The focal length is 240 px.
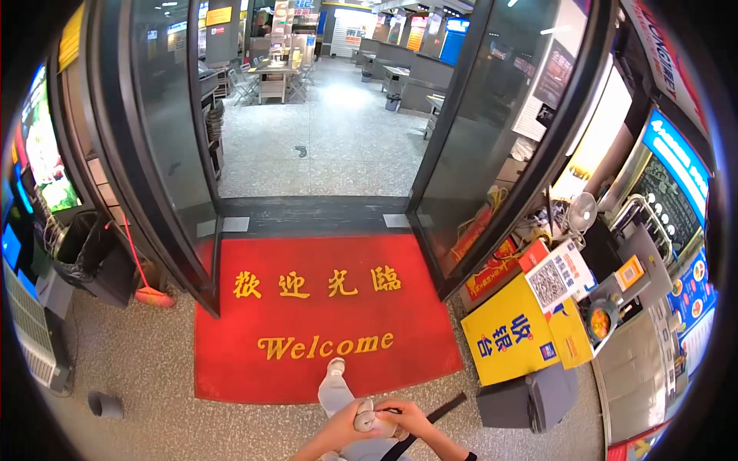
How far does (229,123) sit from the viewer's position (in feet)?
10.245

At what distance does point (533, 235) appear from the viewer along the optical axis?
1.213 meters

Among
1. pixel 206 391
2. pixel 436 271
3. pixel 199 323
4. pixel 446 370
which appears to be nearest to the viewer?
pixel 206 391

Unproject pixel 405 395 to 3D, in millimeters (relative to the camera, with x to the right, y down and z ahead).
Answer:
(268, 1042, 1220)

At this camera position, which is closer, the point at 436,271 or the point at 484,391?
the point at 484,391

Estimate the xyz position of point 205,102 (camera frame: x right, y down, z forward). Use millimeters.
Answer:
(-1445, -1184, 1571)

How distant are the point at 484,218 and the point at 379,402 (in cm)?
140.2

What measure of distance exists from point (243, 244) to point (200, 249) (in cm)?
37.3

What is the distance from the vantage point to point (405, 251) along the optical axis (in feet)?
6.435

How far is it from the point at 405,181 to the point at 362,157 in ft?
2.125

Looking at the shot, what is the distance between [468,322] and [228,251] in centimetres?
184.1

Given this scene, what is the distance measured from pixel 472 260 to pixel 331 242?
42.79 inches

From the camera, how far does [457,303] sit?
1.736 meters

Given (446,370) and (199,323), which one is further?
(446,370)

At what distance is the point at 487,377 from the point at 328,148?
9.563 feet

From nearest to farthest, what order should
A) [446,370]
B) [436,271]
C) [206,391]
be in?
[206,391] → [446,370] → [436,271]

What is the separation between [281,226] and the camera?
73.03 inches

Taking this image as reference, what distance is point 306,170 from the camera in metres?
2.421

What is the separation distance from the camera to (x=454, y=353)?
1448 mm

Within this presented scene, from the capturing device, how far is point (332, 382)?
1028mm

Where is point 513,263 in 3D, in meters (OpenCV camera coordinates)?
(0.948, 0.202, 1.261)

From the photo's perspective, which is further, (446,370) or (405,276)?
(405,276)

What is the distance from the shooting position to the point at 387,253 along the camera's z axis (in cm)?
192.8
